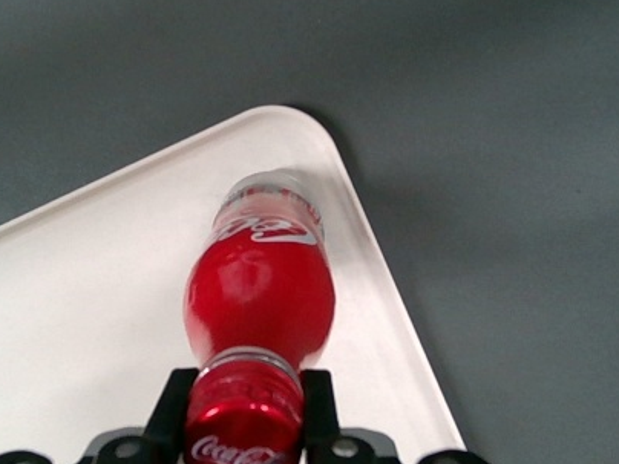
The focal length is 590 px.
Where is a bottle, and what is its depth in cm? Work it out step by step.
Location: (261, 288)
Endpoints: (189, 335), (327, 335)
Size in pixels = 327 − 189 = 138 px
Physical size ≈ 4.3 cm
Depth = focal length × physical size / size in pixels = 590 × 4.3 / 138 = 18.4 cm
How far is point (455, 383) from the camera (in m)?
0.310
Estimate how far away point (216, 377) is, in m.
0.135
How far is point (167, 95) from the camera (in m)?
0.307
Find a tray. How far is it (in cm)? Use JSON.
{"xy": [32, 337], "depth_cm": 33.0}
